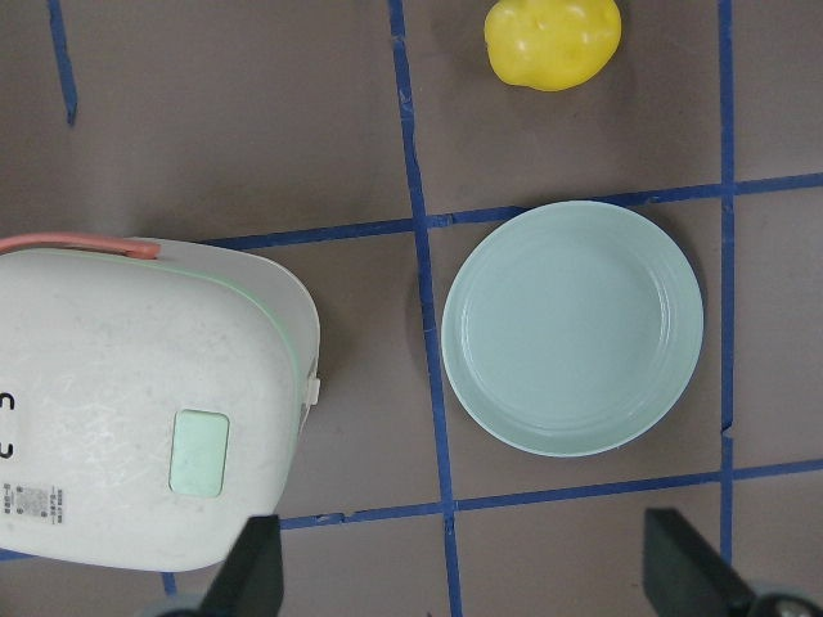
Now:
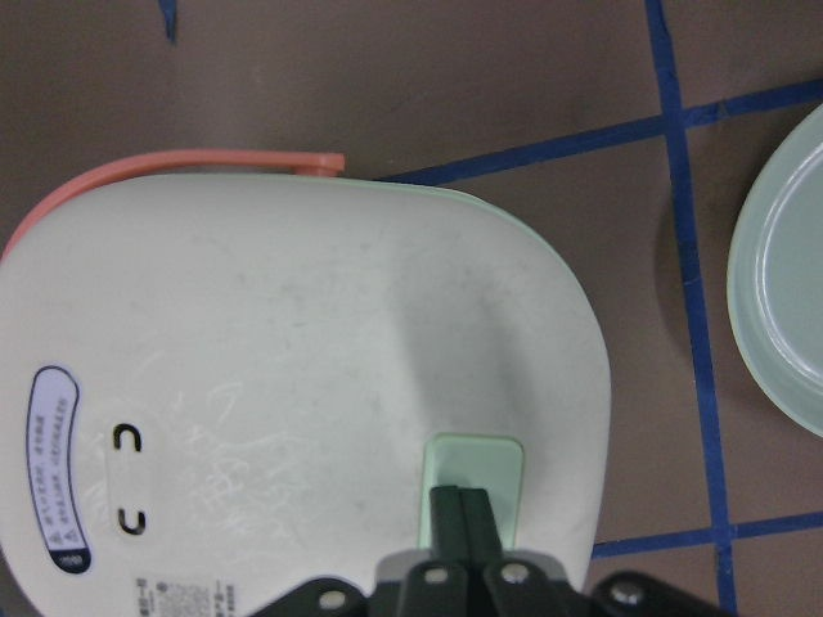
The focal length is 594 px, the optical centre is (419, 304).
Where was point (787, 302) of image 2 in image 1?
[485, 349]
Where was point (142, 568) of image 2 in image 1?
[8, 478]
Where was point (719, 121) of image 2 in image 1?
[448, 226]
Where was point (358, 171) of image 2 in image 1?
[203, 234]
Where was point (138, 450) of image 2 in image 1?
[12, 408]
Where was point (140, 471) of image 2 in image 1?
[12, 420]
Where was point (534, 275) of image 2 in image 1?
[241, 329]
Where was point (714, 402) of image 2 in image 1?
[443, 414]
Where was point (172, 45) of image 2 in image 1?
[71, 130]
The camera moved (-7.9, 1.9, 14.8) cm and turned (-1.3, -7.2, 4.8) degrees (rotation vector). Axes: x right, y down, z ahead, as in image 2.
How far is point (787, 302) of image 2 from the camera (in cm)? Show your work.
Same point in image 1: (485, 349)
Lens distortion: small
With the camera's turn undone = (485, 349) rotated by (1.3, 7.2, -4.8) degrees = (565, 327)
Parallax in x = 565 - 787 = -222 px
Pixels from centre = 565 - 419 = 146 px
Depth = (focal length × move right - pixels from centre × move ahead) / parallax = (594 × (-7.9) - 146 × 14.8) / (-222) = (-4692.6 - 2160.8) / (-222) = -6853.4 / (-222) = 30.9 cm
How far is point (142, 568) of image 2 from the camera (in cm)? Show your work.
Same point in image 1: (8, 478)
Lens distortion: small
With the camera's turn undone = (8, 478) rotated by (1.3, 7.2, -4.8) degrees = (126, 480)
Parallax in y = 480 - 568 = -88 px
Pixels from centre = 480 - 304 = 176 px
Depth = (focal length × move down - pixels from centre × move ahead) / parallax = (594 × 1.9 - 176 × 14.8) / (-88) = (1128.6 - 2604.8) / (-88) = -1476.2 / (-88) = 16.8 cm
